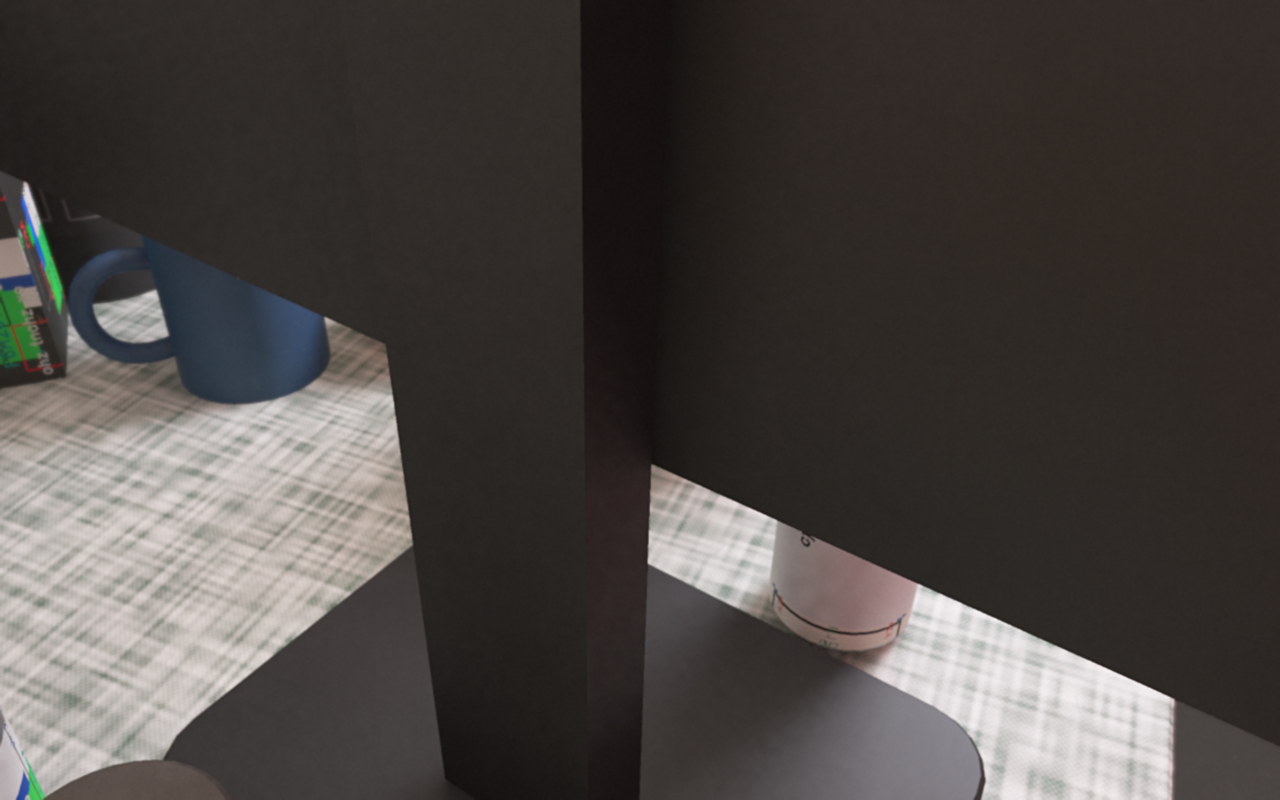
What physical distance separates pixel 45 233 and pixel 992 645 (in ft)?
1.59

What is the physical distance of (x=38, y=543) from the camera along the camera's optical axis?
0.43 meters

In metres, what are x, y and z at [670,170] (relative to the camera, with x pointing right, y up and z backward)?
(0.006, 0.043, -0.206)

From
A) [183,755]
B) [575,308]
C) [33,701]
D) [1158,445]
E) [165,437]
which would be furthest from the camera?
[165,437]

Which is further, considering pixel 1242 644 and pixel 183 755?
pixel 183 755

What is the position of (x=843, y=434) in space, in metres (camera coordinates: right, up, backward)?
(0.040, -0.007, -0.212)

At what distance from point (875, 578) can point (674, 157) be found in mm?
205

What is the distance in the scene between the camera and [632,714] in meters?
0.29

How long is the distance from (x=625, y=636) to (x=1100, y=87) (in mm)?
169

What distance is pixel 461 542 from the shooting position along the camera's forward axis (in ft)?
0.86

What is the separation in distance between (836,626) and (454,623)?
152 millimetres

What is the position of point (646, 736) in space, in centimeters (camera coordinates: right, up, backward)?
(0.2, -10.7, -34.7)

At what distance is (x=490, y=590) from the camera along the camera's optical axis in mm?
264

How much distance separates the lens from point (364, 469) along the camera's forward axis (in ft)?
1.53

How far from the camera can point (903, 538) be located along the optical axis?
0.22 meters

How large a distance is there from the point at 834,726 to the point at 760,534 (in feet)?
0.34

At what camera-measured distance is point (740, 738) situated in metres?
0.35

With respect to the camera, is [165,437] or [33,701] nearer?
[33,701]

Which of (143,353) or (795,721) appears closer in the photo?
(795,721)

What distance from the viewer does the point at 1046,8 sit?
0.504 ft

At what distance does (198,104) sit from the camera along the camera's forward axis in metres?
0.28

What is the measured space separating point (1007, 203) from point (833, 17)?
0.04m

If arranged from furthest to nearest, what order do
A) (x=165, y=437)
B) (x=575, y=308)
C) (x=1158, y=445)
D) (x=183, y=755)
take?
(x=165, y=437) → (x=183, y=755) → (x=575, y=308) → (x=1158, y=445)
